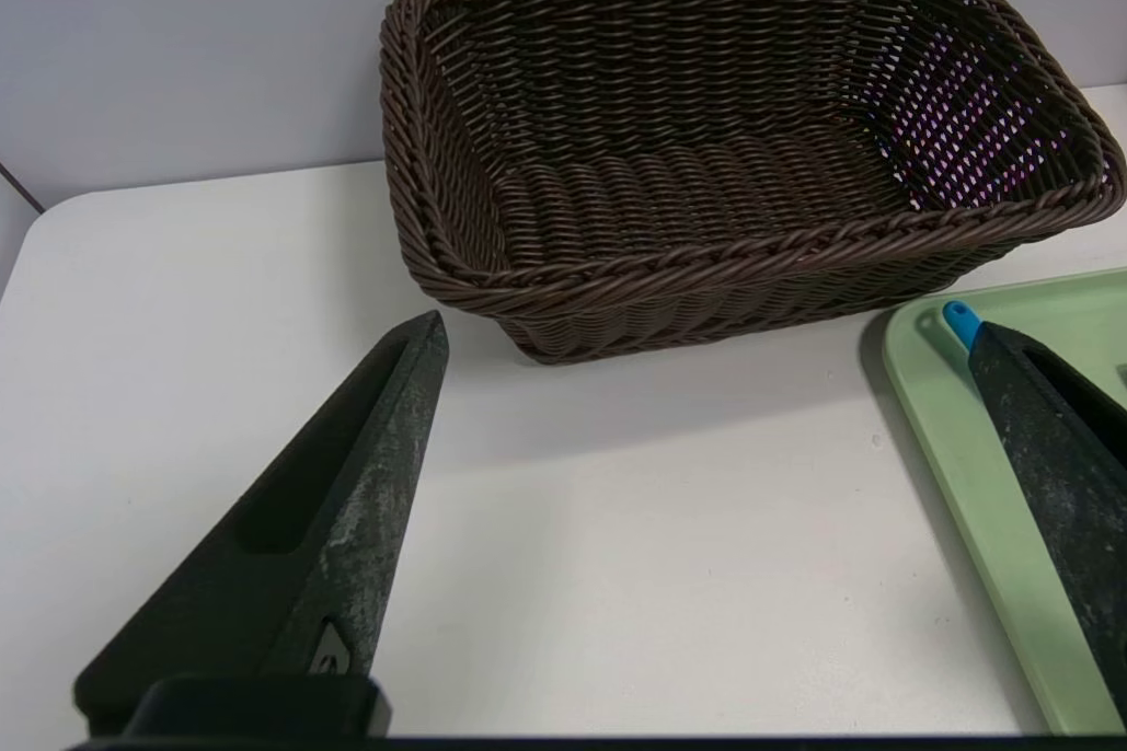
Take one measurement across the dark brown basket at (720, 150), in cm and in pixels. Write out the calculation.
Actual size ≈ 29.8 cm
Opposite edges: (390, 188), (1074, 87)
Size in the image = √((1074 − 390)² + (188 − 87)²) = 691 px
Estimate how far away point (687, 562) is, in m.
0.29
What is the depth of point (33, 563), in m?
0.28
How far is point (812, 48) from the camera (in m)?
0.40
